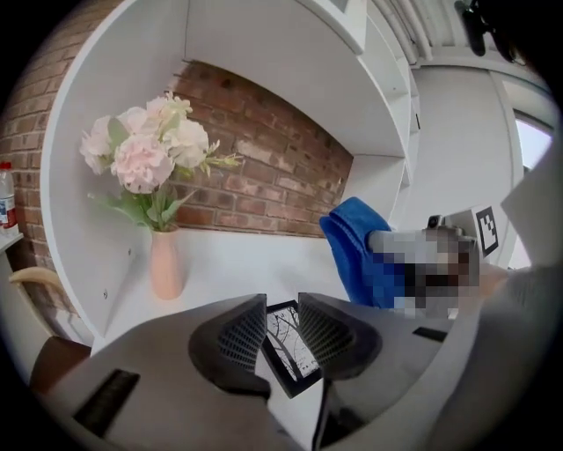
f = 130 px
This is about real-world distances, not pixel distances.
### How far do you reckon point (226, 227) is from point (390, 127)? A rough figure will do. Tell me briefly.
Roughly 585 mm in a straight line.

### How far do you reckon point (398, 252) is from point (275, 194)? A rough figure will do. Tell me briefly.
Roughly 425 mm in a straight line.

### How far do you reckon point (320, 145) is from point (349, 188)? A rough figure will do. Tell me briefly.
Roughly 228 mm in a straight line.

